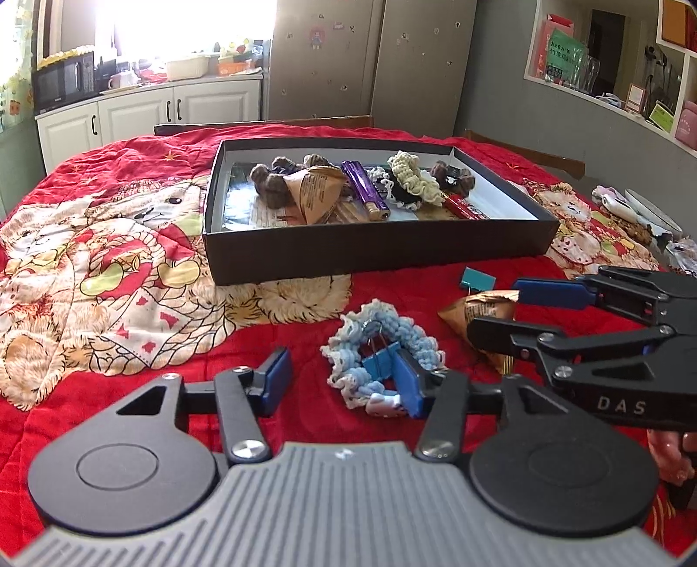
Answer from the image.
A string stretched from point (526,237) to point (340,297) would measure 7.3 inches.
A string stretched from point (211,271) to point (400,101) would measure 55.2 inches.
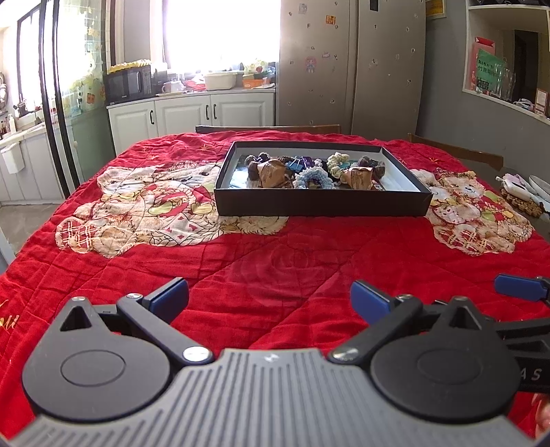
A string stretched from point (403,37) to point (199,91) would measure 57.6 inches.
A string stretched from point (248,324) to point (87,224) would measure 12.0 inches.
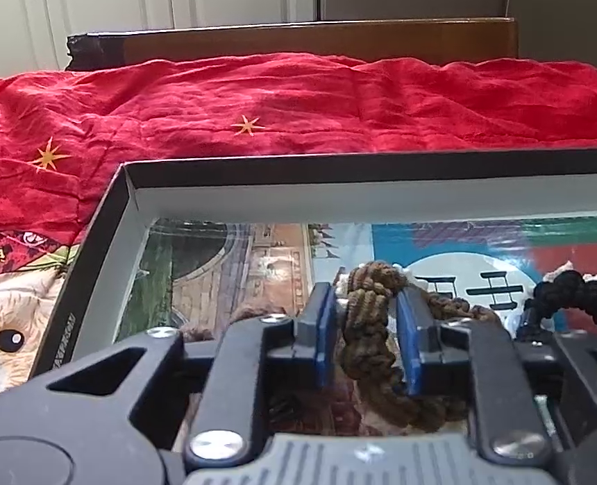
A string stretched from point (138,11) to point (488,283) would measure 62.0 inches.
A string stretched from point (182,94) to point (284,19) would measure 49.8 inches.
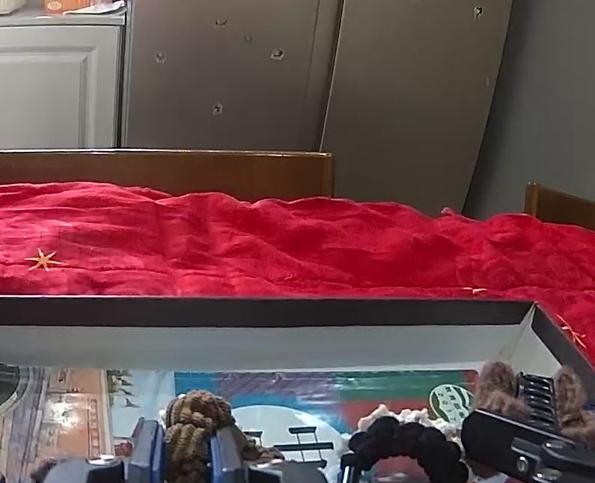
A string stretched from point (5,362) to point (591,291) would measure 16.8 inches.
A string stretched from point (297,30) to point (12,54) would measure 30.6 inches.
